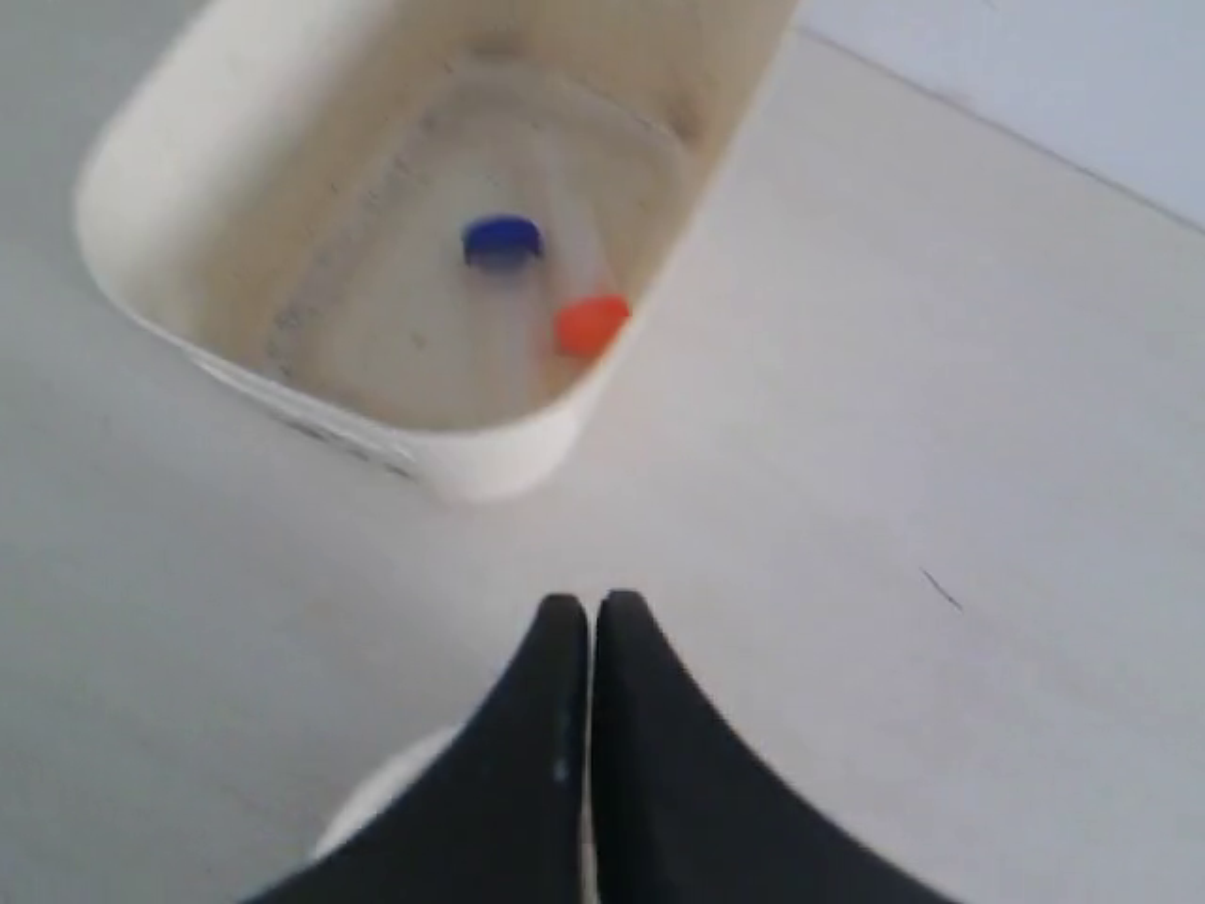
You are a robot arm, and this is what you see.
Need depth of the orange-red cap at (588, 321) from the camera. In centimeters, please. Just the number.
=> 40
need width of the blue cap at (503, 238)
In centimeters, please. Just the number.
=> 3
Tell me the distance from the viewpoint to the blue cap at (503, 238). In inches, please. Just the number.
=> 17
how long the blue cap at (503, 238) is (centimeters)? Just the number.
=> 4
